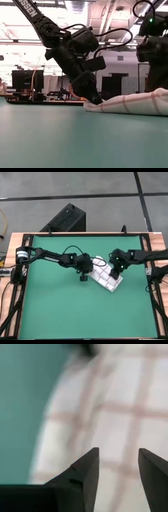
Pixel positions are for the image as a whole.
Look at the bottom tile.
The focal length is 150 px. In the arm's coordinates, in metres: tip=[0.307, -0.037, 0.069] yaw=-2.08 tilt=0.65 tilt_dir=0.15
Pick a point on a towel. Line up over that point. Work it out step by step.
Towel: pixel (134, 404)
Going straight down, the gripper lands at: (138, 452)
Error right in the picture ≈ -0.002 m
Error up in the picture ≈ 0.056 m
Picture right, in the arm's axes = (cos(yaw), sin(yaw)) = (cos(-2.08), sin(-2.08)) = (-0.487, -0.873)
Picture up, in the arm's axes = (-sin(yaw), cos(yaw)) = (0.873, -0.487)
Move = error right · picture right + error up · picture up = -0.002 · (-0.487, -0.873) + 0.056 · (0.873, -0.487) = (0.050, -0.026) m
Goal = tip + move = (0.307, -0.037) + (0.050, -0.026) = (0.357, -0.063) m
Distance to move = √(0.050² + (-0.026)²) = 0.056 m
Lined up before moving (within 0.02 m)? 0.056 ≥ 0.02, so no
